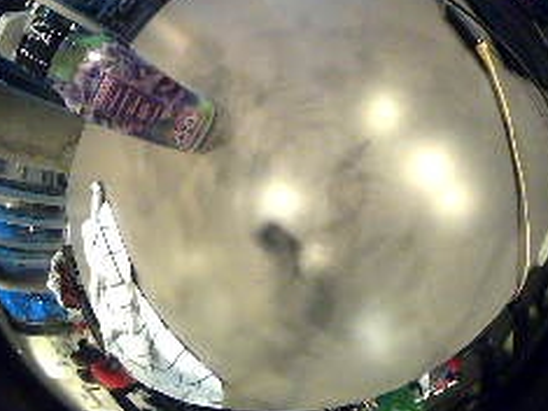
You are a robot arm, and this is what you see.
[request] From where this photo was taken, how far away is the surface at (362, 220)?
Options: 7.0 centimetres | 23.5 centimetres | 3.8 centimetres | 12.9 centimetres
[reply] 12.9 centimetres
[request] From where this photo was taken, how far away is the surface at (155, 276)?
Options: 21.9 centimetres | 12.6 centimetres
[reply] 21.9 centimetres
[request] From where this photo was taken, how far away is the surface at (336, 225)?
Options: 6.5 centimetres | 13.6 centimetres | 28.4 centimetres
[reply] 13.6 centimetres
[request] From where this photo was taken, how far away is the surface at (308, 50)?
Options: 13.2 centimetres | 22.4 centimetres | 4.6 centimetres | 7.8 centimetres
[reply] 13.2 centimetres
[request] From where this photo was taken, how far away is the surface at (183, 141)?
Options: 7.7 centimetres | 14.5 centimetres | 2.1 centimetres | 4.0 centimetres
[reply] 14.5 centimetres
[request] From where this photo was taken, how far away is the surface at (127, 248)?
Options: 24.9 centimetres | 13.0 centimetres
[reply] 24.9 centimetres
